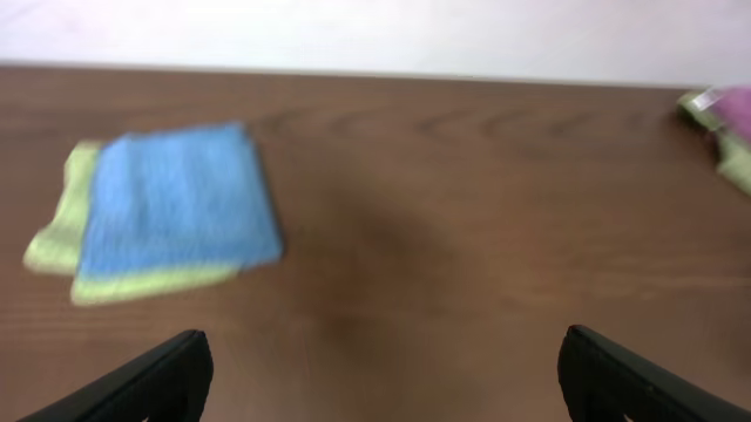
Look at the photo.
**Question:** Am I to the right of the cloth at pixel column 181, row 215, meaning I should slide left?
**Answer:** yes

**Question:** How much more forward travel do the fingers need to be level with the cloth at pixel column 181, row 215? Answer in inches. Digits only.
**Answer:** 9.3

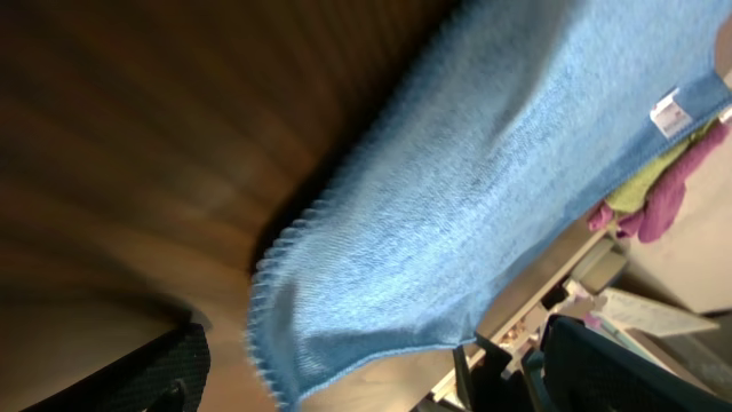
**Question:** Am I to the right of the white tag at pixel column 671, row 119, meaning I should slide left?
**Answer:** no

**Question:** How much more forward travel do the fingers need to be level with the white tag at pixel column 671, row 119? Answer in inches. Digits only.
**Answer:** 8.8

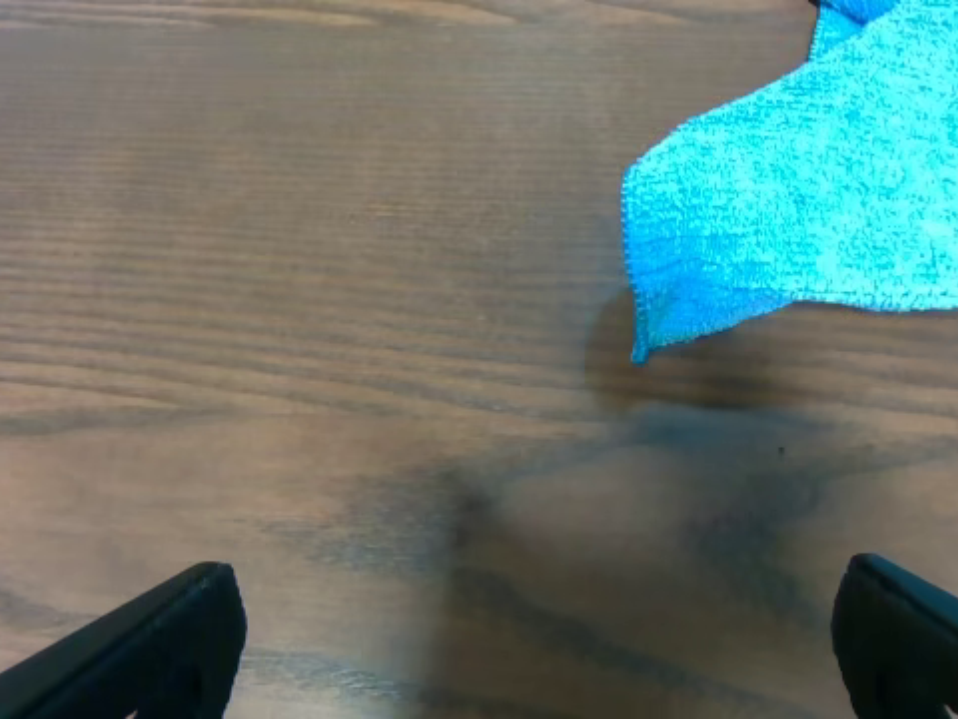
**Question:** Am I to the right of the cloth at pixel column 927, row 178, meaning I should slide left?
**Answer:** no

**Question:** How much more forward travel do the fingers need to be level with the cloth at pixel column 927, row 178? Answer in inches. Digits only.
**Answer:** 6.2

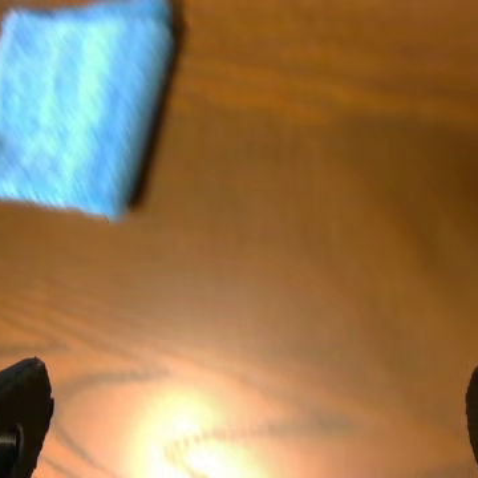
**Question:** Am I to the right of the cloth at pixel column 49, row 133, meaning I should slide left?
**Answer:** yes

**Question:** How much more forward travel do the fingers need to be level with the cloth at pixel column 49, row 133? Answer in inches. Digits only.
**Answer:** 8.9

